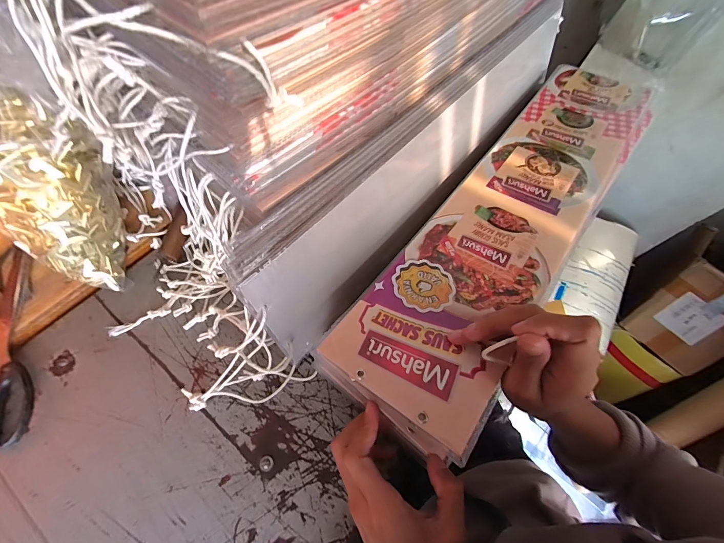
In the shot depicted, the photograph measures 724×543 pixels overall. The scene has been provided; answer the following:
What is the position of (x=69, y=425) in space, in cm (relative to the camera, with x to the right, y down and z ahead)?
(-25.9, 13.7, 29.8)

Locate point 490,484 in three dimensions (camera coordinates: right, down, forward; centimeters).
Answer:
(16.5, 27.2, 42.7)

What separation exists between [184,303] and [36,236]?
0.426 feet

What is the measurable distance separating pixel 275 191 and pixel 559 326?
0.716ft

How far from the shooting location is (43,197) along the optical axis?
0.267m

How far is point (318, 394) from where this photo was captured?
32.4 centimetres

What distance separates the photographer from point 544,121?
43.4 cm

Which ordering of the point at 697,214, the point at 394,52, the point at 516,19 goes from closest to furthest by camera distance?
1. the point at 394,52
2. the point at 516,19
3. the point at 697,214

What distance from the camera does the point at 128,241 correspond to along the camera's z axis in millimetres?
362

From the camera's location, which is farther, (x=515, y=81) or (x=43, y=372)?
(x=515, y=81)

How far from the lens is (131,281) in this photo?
1.177ft

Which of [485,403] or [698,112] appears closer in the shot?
[485,403]

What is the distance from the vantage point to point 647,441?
31.7 centimetres

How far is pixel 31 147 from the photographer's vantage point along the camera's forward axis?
9.70 inches

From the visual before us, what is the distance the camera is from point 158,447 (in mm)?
294

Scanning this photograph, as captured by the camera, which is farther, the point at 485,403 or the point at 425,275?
the point at 425,275

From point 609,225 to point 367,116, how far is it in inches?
33.35

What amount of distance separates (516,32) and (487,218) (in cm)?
24.9

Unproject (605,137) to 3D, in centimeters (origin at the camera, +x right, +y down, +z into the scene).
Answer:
(30.0, -16.5, 41.1)

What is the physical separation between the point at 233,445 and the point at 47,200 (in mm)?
255

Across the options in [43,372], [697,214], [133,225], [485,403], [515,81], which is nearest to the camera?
[485,403]

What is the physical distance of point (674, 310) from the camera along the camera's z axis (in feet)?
2.700

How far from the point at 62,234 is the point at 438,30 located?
1.234ft
